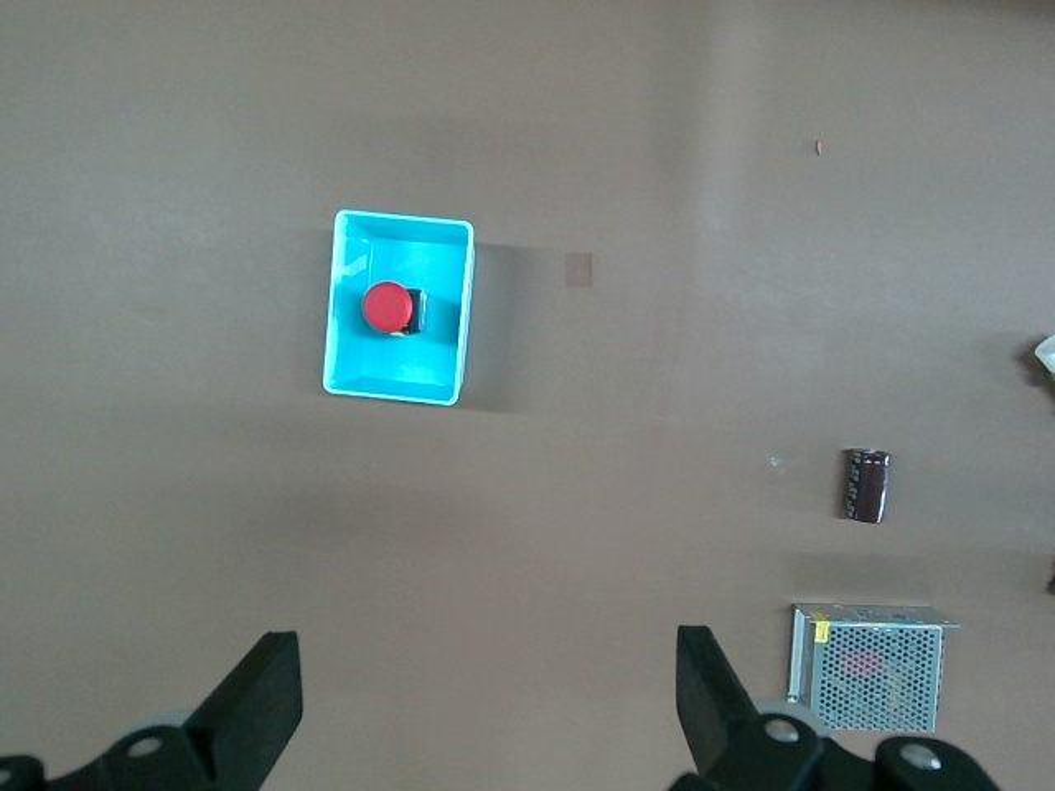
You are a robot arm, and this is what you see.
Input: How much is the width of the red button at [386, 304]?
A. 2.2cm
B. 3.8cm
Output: B
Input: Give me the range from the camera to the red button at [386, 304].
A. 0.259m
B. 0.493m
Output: B
